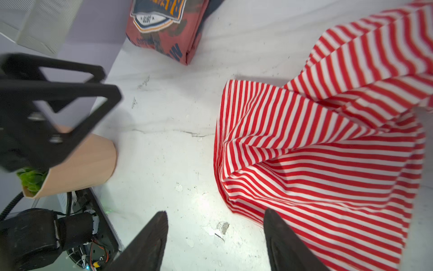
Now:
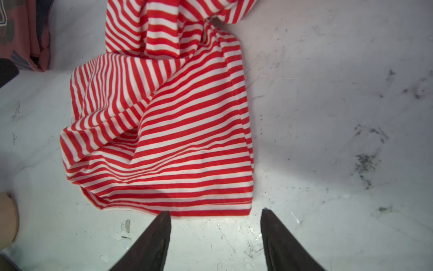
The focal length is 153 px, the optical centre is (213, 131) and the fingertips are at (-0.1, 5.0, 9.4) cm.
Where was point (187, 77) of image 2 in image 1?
[366, 143]
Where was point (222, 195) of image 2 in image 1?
[358, 260]
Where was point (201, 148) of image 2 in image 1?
[347, 207]
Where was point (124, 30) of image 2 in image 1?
[329, 85]
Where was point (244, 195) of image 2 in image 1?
out of view
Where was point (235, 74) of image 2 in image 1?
[418, 161]
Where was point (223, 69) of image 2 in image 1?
[410, 152]
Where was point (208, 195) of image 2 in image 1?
[341, 252]
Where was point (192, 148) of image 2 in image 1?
[340, 202]
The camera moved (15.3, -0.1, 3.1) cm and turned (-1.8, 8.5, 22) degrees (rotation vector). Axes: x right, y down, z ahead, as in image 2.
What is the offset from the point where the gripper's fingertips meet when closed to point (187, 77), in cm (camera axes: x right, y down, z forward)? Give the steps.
In image 1: (366, 143)
Lens distortion: small
With the camera's turn undone = (366, 143) rotated by (1.8, -8.5, -22) degrees = (321, 90)
Disparity in x = 321 - 187 = 134 px
Pixels from centre = 321 - 213 = 108 px
Depth = (focal length · move right - pixels from centre · move ahead) / disparity = (153 · 15.3 - 108 · 3.1) / 134 = (2340.9 - 334.8) / 134 = 2006.1 / 134 = 15.0 cm
Right of the camera ≈ -2.6 cm
Down from the camera ≈ -4.9 cm
From the fingertips = (right, down, depth) - fingertips = (-2.6, -4.9, 15.0) - (-0.1, 5.0, 9.4) = (-2.5, -9.9, 5.6) cm
Between the fingers? no
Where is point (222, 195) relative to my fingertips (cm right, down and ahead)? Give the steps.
In image 1: (358, 260)
Lens distortion: small
With the camera's turn undone = (358, 260) rotated by (1.8, -8.5, -22) degrees = (348, 186)
Disparity in x = 348 - 222 = 126 px
Pixels from centre = 348 - 213 = 135 px
Depth = (focal length · move right - pixels from centre · move ahead) / disparity = (153 · 15.3 - 135 · 3.1) / 126 = (2340.9 - 418.5) / 126 = 1922.4 / 126 = 15.3 cm
Right of the camera ≈ 0.9 cm
Down from the camera ≈ 6.0 cm
From the fingertips = (right, down, depth) - fingertips = (0.9, 6.0, 15.3) - (-0.1, 5.0, 9.4) = (1.0, 1.0, 5.9) cm
Between the fingers? no
